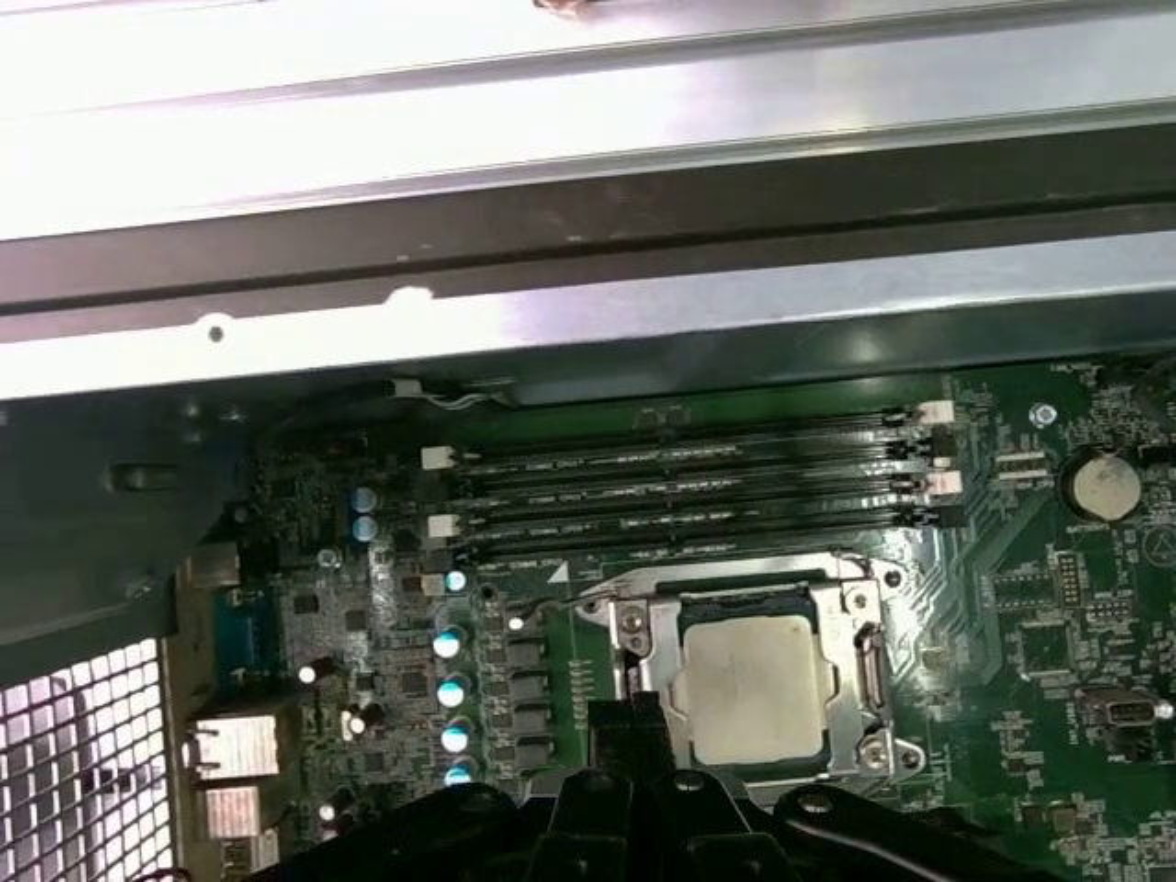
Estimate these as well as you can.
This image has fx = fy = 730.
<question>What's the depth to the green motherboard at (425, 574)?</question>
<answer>approximately 23.0 centimeters</answer>
